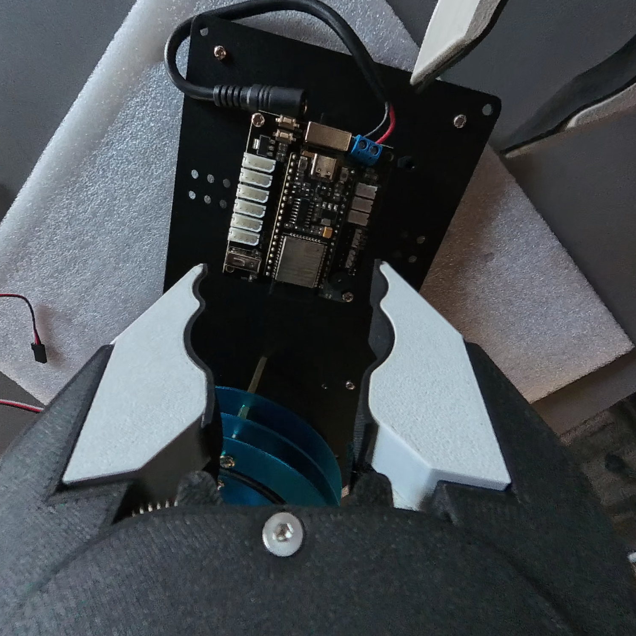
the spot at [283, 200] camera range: 129 mm
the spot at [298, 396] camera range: 211 mm
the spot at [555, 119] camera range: 106 mm
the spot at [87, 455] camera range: 64 mm
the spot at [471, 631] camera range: 46 mm
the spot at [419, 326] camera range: 99 mm
